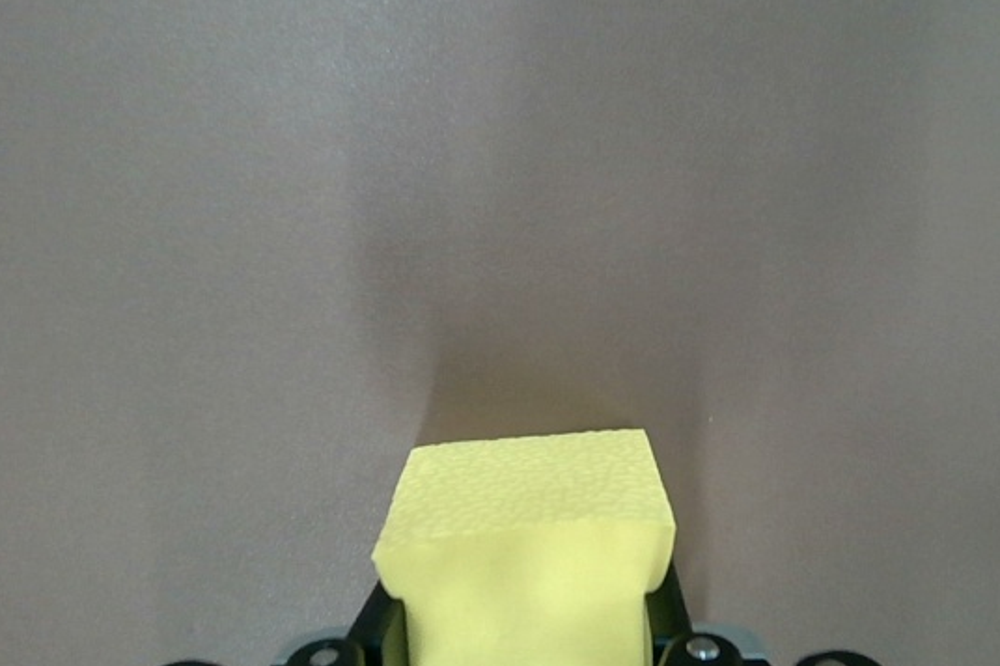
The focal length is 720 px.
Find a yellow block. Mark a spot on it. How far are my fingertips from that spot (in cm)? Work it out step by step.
Where the fingertips would meet: at (531, 586), depth: about 16.4 cm
Yellow block: at (523, 549), depth: about 13.1 cm
Forward = object depth - fingertip depth = 13.1 - 16.4 = -3.3 cm
Right of the fingertips: about 0.1 cm
Down from the fingertips: about -1.9 cm
Total distance = sqrt(forward^2 + right^2 + down^2) = sqrt((-3.3)^2 + 0.1^2 + (-1.9)^2) = 3.8 cm
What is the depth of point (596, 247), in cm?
18.9
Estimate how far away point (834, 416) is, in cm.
20.1
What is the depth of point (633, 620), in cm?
13.3
